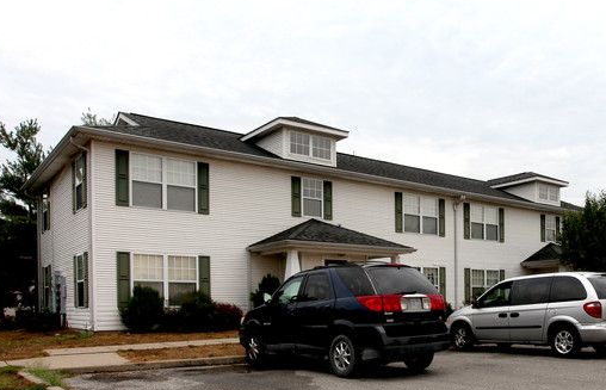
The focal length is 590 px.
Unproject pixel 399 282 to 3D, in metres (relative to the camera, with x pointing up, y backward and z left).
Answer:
(-1.44, -9.74, -1.59)

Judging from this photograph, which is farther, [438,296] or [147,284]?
[147,284]

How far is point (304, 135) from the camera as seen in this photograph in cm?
2272

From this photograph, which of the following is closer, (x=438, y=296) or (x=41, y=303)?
(x=438, y=296)

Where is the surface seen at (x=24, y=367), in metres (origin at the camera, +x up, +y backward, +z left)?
(-2.86, -9.85, 4.61)

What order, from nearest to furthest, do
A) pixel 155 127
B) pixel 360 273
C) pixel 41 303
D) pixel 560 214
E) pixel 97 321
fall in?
pixel 360 273 → pixel 97 321 → pixel 155 127 → pixel 41 303 → pixel 560 214

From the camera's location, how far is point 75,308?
18833 millimetres

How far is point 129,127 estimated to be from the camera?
1890cm

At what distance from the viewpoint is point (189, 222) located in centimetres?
1923

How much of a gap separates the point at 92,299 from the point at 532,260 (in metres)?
22.4

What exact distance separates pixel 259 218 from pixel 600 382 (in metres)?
13.8

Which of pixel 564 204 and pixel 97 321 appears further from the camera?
pixel 564 204

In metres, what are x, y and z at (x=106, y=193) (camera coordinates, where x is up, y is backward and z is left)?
(0.03, -17.69, 5.80)

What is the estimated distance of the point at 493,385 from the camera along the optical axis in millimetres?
8611

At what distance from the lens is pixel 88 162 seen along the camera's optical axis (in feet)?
58.3

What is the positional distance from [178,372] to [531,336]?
292 inches

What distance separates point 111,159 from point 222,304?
18.4 feet

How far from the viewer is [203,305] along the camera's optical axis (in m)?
17.7

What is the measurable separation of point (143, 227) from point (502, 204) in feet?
62.2

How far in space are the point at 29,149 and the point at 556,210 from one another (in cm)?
2873

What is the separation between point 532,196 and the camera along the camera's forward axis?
107 ft

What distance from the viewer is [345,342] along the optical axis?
31.4 feet

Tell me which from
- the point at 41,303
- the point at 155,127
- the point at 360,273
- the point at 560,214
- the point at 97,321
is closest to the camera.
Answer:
the point at 360,273
